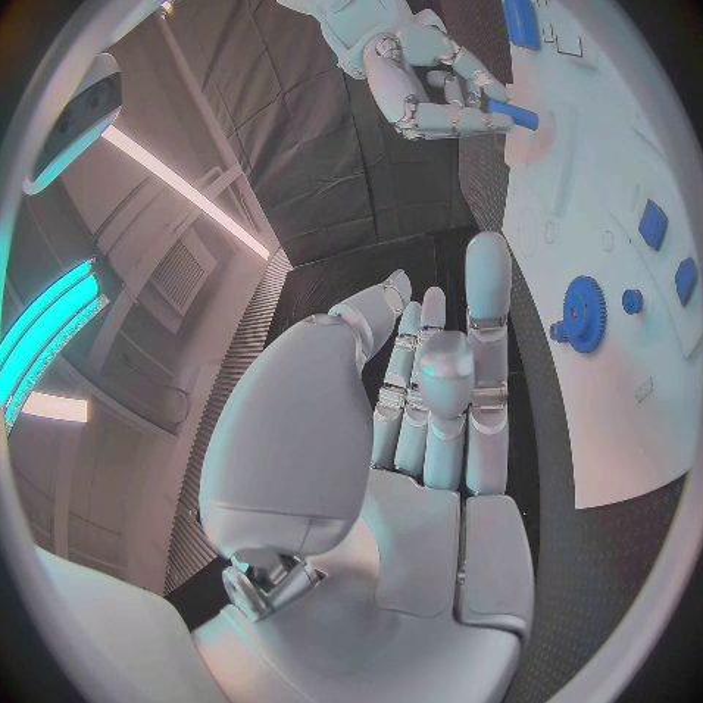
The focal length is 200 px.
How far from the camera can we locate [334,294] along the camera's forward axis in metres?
1.249

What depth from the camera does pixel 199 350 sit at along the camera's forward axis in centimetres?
162.6

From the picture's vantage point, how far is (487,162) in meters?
0.294

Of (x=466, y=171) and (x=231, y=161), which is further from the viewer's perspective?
(x=231, y=161)

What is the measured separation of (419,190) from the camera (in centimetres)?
101.0

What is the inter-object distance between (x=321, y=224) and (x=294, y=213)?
0.193 meters

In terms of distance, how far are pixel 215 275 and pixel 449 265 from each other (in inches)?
89.86

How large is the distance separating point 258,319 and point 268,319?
129 mm

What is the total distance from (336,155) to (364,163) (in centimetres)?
16.4

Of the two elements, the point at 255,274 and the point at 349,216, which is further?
the point at 255,274

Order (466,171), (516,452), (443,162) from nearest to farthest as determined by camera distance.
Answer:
(466,171) < (516,452) < (443,162)

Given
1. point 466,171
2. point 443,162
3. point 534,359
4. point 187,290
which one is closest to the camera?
point 534,359

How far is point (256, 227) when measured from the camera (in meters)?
2.096

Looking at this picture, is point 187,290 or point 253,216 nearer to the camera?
point 187,290

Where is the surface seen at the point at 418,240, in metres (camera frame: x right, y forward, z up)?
(0.434, 1.190, 0.581)

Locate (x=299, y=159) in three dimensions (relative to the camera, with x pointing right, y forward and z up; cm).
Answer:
(-31.0, 95.5, 90.2)

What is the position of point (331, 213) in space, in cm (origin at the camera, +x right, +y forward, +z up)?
(-13.3, 120.7, 72.7)

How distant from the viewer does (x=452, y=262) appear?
3.317ft

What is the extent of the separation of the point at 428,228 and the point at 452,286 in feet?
1.456

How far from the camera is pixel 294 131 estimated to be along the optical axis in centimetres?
84.2

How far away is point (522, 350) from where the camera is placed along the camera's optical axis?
28.4 centimetres

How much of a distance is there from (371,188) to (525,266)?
3.533ft

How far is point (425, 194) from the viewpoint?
1022mm
